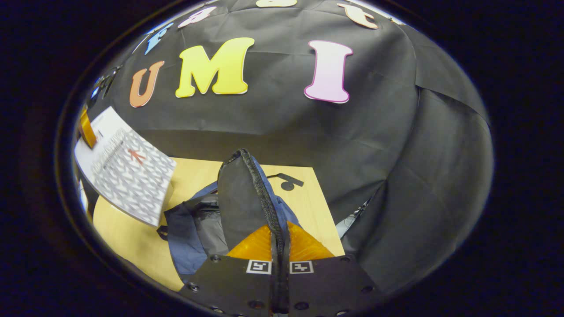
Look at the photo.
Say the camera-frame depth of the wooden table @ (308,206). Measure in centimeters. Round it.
From the lens, the wooden table @ (308,206) is about 52 cm away.
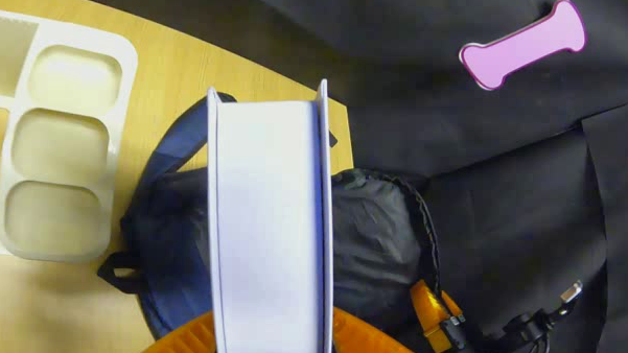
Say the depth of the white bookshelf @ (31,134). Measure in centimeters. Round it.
From the lens, the white bookshelf @ (31,134) is about 19 cm away.
